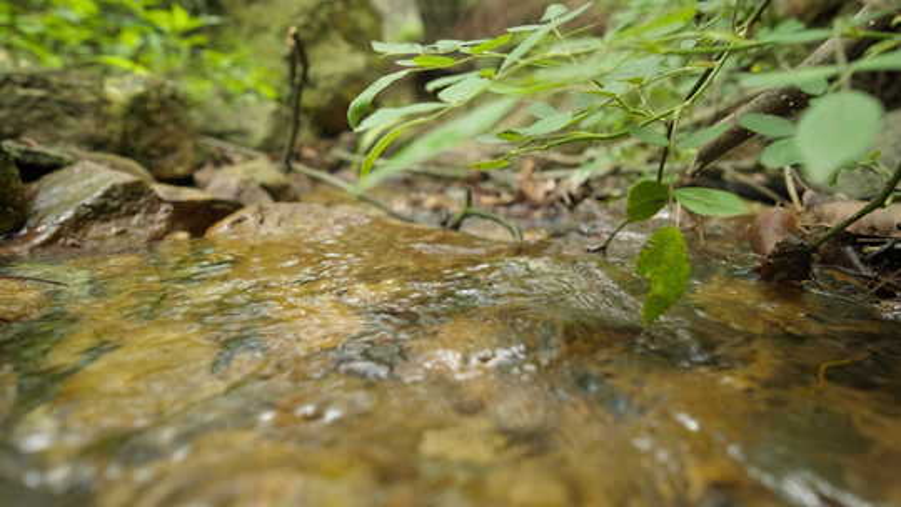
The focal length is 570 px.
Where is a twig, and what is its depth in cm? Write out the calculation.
Pixel: (296, 90)
Edges: (289, 170), (296, 27)
Span in pixels = sqrt((296 - 289)^2 + (170 - 27)^2) = 143 px
Physical span: about 20.9 cm
Depth = focal length * physical span / span in pixels = 570 * 20.9 / 143 = 83.3 cm
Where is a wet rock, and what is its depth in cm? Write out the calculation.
Pixel: (287, 220)
Edges: (207, 230), (369, 215)
Span in pixels = sqrt((369 - 207)^2 + (230 - 215)^2) = 163 px
Physical span: about 17.2 cm
Depth = focal length * physical span / span in pixels = 570 * 17.2 / 163 = 60.1 cm
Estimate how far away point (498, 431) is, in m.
0.277
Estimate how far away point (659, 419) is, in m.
0.280
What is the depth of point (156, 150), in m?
0.834
